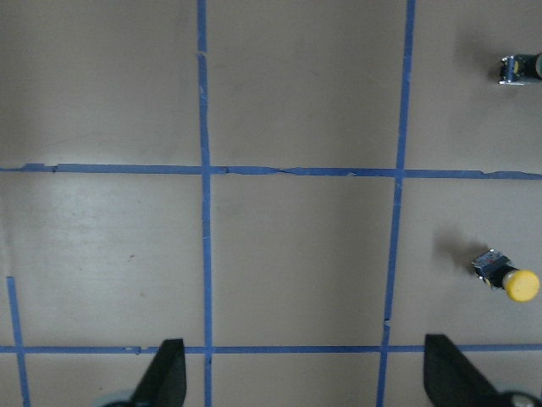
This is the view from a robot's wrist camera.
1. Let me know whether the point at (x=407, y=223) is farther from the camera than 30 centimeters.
yes
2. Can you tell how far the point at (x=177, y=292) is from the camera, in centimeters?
Around 51.0 centimeters.
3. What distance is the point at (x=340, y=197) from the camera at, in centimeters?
Depth: 49.4 centimeters.
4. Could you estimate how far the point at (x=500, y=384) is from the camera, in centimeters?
56.0 centimeters, roughly.
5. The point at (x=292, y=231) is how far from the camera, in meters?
It's 0.500 meters away.
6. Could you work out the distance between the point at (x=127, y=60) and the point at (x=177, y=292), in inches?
Close to 11.3 inches.
